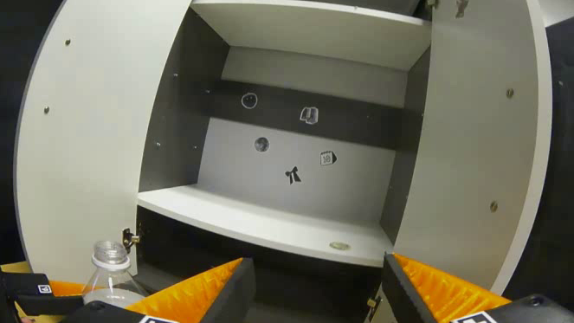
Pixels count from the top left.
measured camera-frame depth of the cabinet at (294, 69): 64.1 cm
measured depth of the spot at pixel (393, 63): 56.9 cm
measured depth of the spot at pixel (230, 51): 67.2 cm
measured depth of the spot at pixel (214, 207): 53.4 cm
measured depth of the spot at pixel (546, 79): 11.5 cm
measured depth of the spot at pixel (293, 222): 54.1 cm
